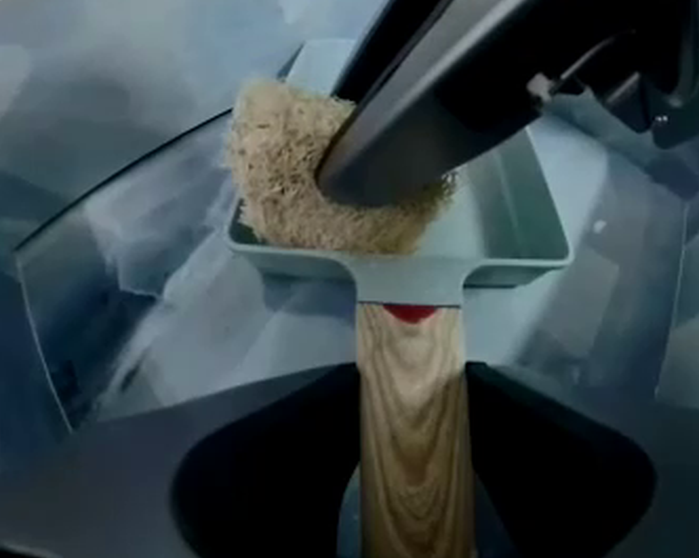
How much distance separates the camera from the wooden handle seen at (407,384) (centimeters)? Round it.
8 cm
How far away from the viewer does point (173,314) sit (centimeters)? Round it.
16 cm
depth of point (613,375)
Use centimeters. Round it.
14 cm
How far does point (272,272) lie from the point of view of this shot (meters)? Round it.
0.16 m
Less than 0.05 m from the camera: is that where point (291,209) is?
no
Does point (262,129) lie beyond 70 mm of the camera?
yes
